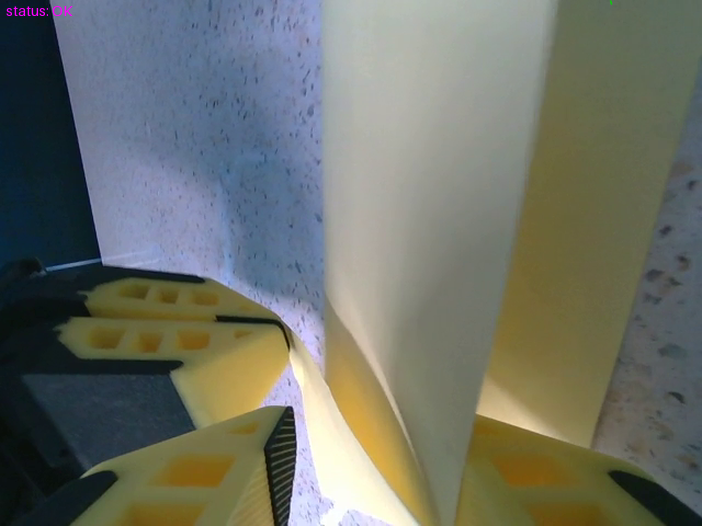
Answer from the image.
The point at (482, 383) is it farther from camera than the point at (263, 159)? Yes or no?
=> No.
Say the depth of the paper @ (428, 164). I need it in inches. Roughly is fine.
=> 4 in.
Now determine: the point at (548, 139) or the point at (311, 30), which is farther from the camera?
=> The point at (311, 30).
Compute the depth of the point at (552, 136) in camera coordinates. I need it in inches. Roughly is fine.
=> 3 in.
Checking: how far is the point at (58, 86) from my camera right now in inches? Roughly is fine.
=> 21 in.
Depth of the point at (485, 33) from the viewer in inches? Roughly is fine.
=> 3 in.
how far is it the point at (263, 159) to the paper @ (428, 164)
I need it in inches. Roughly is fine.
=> 3 in.
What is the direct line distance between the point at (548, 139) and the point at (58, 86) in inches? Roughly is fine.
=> 25 in.
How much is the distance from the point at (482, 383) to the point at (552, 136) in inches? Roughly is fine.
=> 2 in.
